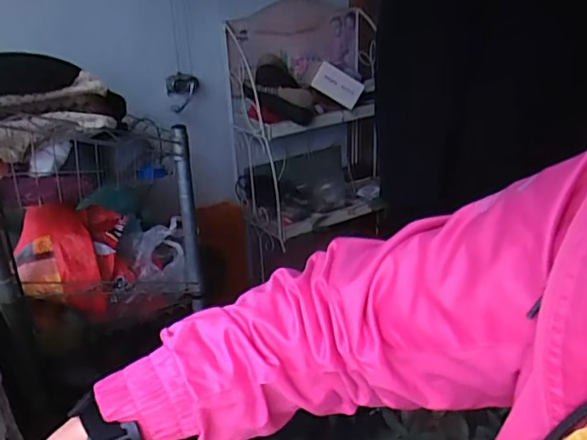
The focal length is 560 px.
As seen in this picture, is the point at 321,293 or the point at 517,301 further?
the point at 321,293

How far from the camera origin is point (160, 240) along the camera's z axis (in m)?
1.012

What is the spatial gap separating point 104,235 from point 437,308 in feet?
2.493

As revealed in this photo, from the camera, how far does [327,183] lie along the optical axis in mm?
1905

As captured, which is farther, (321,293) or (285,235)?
(285,235)

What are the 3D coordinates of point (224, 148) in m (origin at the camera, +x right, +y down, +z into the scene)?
(-0.219, -0.221, 1.769)

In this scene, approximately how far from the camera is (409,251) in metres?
0.351

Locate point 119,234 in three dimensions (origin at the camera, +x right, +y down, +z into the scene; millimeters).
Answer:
(-309, 26, 976)

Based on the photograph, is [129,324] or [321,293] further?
[129,324]

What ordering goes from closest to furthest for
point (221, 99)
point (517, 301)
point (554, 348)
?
1. point (554, 348)
2. point (517, 301)
3. point (221, 99)

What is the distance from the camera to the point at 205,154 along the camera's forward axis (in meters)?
1.728

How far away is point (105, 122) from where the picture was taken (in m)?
0.800

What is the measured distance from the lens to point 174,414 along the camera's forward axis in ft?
1.228

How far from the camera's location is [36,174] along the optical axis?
797 mm

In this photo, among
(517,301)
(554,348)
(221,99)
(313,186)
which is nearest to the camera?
(554,348)

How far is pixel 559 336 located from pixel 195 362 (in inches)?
8.88

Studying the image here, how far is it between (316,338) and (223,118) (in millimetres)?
1411

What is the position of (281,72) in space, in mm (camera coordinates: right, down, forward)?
(-41, -452, 1777)

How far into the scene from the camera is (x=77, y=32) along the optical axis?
4.464ft

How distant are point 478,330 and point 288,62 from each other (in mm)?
1589

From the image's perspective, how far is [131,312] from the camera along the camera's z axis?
0.974 m

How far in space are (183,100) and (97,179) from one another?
2.584ft

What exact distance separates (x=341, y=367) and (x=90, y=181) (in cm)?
60.0
